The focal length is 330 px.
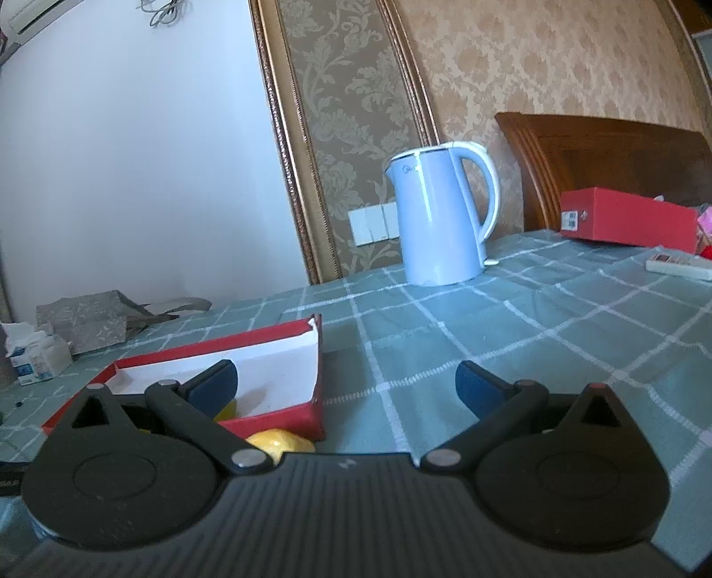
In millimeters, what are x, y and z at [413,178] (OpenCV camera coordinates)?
(111, -173, 528)

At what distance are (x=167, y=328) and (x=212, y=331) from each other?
7.06 inches

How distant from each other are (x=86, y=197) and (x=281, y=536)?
1157mm

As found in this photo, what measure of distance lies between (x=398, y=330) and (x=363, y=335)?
4.4 cm

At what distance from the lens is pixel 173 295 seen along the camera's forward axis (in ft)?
2.883

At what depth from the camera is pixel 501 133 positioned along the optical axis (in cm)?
85.9

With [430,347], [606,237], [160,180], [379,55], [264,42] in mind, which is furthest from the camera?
[160,180]

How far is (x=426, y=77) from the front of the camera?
0.807 meters

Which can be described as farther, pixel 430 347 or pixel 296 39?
pixel 296 39

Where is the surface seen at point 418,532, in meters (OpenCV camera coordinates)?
(0.011, 0.037, 0.038)

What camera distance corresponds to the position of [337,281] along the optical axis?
742mm

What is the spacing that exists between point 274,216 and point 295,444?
762 millimetres

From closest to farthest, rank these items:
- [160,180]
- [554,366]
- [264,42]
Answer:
[554,366]
[264,42]
[160,180]

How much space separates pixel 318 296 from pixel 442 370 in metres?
0.393

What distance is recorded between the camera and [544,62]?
82.6cm

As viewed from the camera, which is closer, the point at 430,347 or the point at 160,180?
the point at 430,347

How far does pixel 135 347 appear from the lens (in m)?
0.564

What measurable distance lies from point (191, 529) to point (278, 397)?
272 millimetres

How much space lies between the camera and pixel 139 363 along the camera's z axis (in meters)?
0.394

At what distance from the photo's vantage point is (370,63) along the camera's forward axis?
745mm

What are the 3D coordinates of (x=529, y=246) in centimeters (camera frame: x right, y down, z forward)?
(39.6, -7.9, 63.8)

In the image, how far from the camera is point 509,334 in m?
0.312

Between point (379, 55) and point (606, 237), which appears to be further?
point (379, 55)
